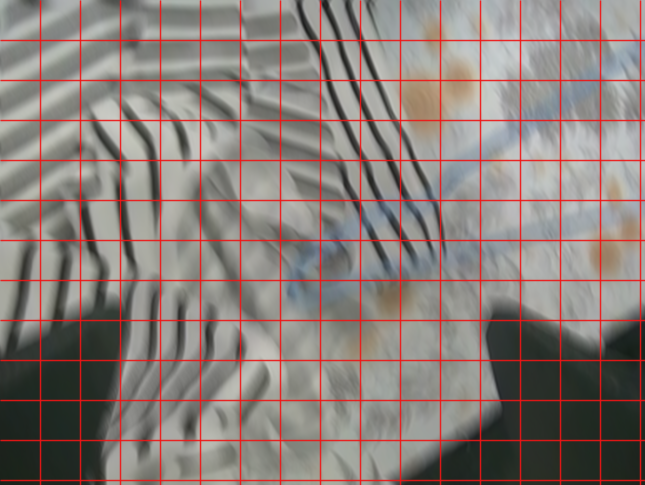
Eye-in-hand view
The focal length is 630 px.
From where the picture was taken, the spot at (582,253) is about 527 mm away.
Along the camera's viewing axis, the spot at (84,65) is 337 mm out.
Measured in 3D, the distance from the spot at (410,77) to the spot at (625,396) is 391 mm.
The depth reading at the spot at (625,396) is 89 mm.
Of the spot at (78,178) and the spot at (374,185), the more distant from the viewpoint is the spot at (374,185).
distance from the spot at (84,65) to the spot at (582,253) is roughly 411 mm
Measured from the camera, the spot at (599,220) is 537 mm away.
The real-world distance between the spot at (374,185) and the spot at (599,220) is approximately 233 mm.
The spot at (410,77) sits 453 mm from the camera.
